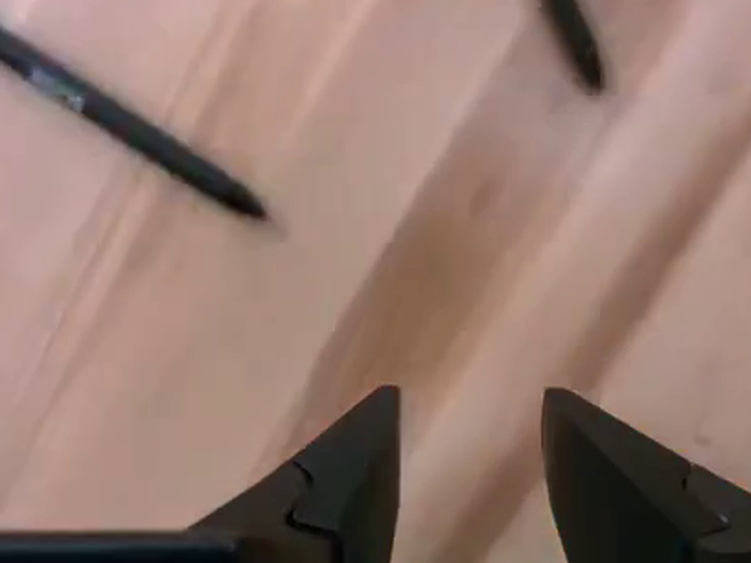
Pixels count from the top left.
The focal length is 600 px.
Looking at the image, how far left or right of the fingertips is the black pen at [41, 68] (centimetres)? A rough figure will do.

13 left

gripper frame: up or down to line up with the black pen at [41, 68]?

up

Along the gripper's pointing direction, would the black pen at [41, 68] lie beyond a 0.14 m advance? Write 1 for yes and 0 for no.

0

